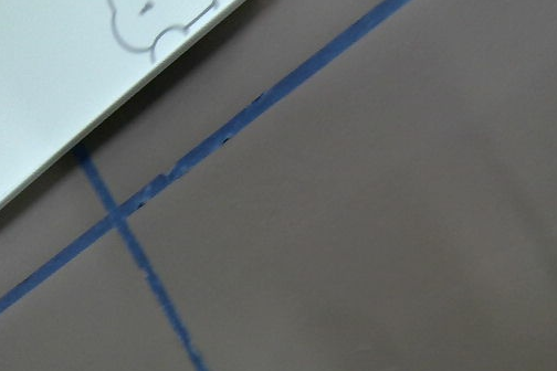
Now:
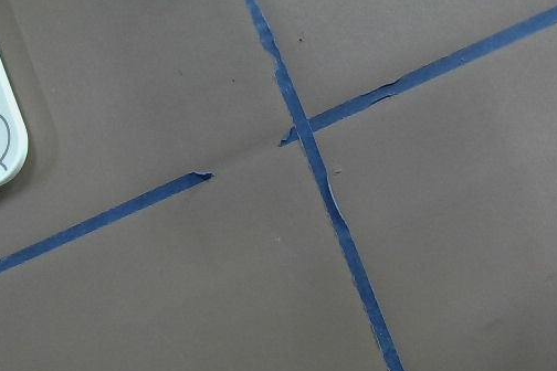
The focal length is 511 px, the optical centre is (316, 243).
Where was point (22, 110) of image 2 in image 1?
out of view
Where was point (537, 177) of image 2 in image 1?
out of view
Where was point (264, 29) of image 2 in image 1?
out of view
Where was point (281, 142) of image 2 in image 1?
out of view
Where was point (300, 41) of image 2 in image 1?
out of view
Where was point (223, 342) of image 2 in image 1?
[536, 161]
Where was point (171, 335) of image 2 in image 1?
[461, 168]
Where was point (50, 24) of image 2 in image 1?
out of view
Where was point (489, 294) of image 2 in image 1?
out of view
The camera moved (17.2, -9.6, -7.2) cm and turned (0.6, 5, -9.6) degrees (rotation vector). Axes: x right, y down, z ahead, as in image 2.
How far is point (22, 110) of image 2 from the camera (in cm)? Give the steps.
Match in image 1: out of view, so can't triangulate
Depth ≈ 39.7 cm
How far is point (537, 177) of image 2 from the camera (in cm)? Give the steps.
Match in image 1: out of view, so can't triangulate
Depth ≈ 32.8 cm
